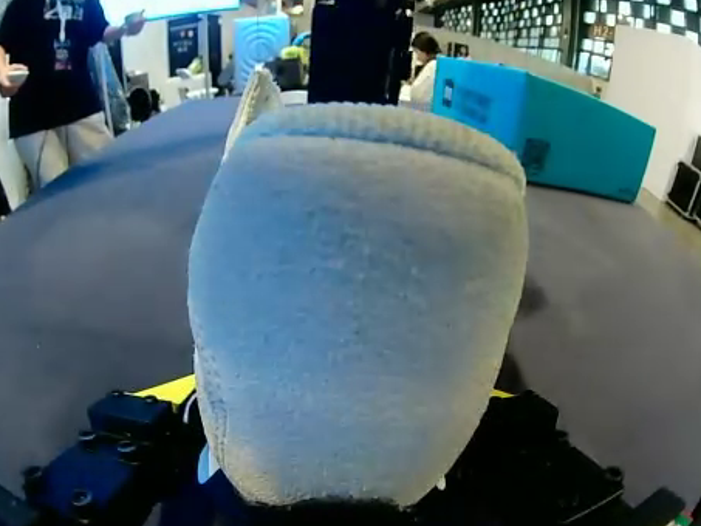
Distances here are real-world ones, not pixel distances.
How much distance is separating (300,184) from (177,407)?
6.8cm

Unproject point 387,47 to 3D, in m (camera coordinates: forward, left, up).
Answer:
(0.139, -0.021, 0.109)

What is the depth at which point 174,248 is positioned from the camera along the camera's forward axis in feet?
0.69

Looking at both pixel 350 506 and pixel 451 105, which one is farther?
pixel 451 105

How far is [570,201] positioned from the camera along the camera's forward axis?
13.58 inches

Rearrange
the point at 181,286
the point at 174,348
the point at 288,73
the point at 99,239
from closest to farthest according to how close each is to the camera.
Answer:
the point at 174,348 < the point at 181,286 < the point at 99,239 < the point at 288,73

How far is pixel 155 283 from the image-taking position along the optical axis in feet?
0.59

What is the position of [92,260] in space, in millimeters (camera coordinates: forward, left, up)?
(190, 195, 1)

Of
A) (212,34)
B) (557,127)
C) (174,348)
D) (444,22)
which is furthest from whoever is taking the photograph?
(444,22)

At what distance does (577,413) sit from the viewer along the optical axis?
0.12 m

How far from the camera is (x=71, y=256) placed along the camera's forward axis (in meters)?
0.19

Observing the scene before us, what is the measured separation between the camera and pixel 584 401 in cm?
13.1

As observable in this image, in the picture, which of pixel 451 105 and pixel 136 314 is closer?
pixel 136 314

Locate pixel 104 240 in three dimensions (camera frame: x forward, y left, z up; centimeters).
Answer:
(21.3, 20.2, 1.8)

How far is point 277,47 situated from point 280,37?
0.346 ft

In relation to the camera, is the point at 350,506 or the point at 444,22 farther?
the point at 444,22

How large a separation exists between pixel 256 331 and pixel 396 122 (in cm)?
4.4

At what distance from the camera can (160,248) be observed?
210mm

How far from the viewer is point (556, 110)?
0.31 meters

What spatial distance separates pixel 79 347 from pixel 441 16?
7.51m

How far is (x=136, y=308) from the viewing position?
161mm

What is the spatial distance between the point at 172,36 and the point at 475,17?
224.01 inches

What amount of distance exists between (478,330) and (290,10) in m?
5.58
